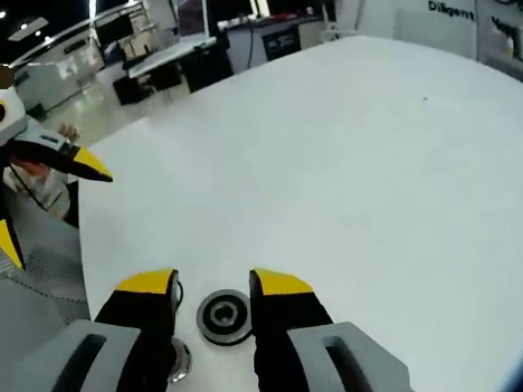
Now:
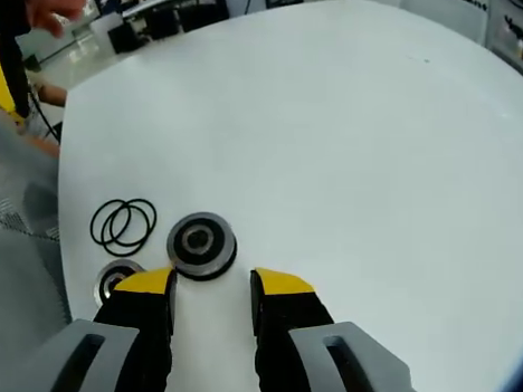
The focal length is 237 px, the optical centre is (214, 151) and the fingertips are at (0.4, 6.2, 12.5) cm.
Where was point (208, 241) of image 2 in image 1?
[233, 315]
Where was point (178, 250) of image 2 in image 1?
[206, 322]
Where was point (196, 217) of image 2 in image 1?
[221, 294]
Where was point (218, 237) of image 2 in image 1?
[241, 311]
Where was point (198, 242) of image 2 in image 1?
[224, 315]
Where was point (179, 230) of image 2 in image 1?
[207, 305]
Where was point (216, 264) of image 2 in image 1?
[241, 333]
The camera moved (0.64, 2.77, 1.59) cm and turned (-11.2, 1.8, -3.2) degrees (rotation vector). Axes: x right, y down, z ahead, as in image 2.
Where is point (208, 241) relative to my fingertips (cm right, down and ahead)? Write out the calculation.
Match in image 1: (233, 315)
Lens distortion: too large to triangulate
Depth by eye: about 13.1 cm
Right of the camera: about -0.3 cm
Down from the camera: about 5.2 cm
From the fingertips = (right, down, depth) - fingertips = (-0.3, 5.2, 13.1) - (0.4, 6.2, 12.5) = (-0.7, -1.0, 0.6) cm
Would the fingertips close on that exact spot? maybe
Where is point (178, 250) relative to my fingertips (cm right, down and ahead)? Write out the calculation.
Match in image 1: (206, 322)
Lens distortion: large, but it mostly cancels out here
With the camera's turn undone = (206, 322) rotated by (11.2, -1.8, 3.2) degrees = (192, 259)
Shift in x = 192 - 178 = 14 px
Pixels from centre = 192 - 214 = -22 px
Depth = (focal length * move right - pixels from centre * move ahead) / shift = (237 * 0.64 - (-22) * 1.59) / 14 = (151.68 - (-34.98)) / 14 = 186.66 / 14 = 13.3 cm
Right of the camera: about -2.2 cm
Down from the camera: about 6.0 cm
From the fingertips = (right, down, depth) - fingertips = (-2.2, 6.0, 13.3) - (0.4, 6.2, 12.5) = (-2.6, -0.2, 0.8) cm
Would the fingertips close on that exact spot? maybe
